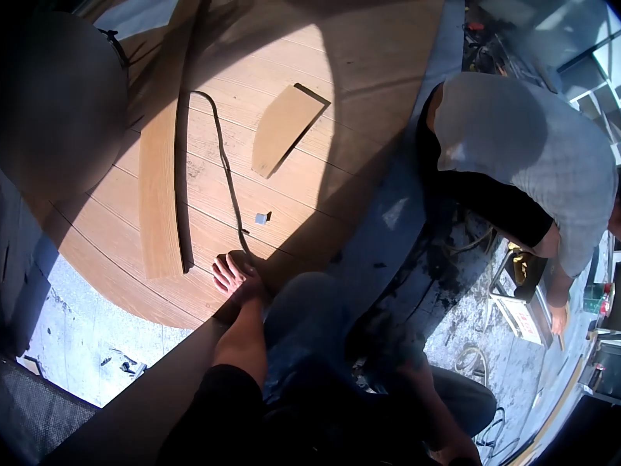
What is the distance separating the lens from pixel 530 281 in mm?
674

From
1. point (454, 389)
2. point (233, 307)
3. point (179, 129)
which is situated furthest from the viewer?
point (179, 129)

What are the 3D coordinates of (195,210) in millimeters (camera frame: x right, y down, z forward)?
(-356, -68, 680)

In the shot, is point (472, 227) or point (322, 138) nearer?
point (322, 138)

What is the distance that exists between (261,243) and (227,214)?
0.138 metres

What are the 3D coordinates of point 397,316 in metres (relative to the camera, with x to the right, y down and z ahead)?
(0.311, 0.301, 0.792)

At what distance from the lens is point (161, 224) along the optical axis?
0.638m

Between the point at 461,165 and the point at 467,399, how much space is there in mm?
561

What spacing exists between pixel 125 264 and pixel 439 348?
124.6cm

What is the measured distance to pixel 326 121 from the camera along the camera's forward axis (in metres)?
0.743

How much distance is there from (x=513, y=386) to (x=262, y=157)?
76.85 inches

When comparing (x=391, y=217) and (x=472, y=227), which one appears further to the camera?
(x=472, y=227)

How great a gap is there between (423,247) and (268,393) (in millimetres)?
713

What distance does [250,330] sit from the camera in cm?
46.8

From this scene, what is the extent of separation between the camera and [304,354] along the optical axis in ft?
1.517

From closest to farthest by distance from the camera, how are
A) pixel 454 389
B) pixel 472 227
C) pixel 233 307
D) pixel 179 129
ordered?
1. pixel 454 389
2. pixel 233 307
3. pixel 179 129
4. pixel 472 227

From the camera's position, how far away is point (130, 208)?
635mm

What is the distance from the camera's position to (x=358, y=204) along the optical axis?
29.08 inches

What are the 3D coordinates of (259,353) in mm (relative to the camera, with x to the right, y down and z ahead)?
(-97, 224, 403)

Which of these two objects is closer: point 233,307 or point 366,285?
point 233,307

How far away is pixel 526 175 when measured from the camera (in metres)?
0.354

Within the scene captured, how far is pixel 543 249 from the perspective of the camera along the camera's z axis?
400mm

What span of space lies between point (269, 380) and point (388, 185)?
672mm
